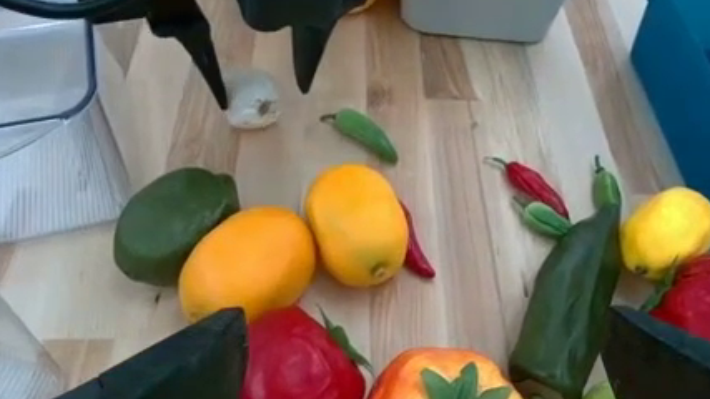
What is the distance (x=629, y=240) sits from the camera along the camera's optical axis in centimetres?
30.7

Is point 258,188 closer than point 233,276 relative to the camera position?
No

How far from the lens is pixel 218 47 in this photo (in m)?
0.441

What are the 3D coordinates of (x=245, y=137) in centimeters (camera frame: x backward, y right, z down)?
(-38.5, -7.6, -4.3)

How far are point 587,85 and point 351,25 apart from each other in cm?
19.6

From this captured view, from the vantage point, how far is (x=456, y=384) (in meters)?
0.222

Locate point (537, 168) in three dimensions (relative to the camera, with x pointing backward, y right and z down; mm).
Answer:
(-374, 127, -21)

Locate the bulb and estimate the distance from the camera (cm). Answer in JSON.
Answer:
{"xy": [253, 100], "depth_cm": 36.1}

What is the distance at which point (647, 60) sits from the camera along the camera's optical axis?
0.416m

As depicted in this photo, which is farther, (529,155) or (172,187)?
(529,155)

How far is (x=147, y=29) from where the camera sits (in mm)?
451

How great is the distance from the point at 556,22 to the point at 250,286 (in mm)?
363

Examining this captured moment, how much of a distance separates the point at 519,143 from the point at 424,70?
9.7 cm

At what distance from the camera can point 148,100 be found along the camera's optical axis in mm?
404

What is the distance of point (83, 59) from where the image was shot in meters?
0.427

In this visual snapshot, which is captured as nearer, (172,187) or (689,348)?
(689,348)

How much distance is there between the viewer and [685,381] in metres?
0.078

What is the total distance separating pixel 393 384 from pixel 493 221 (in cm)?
15.4
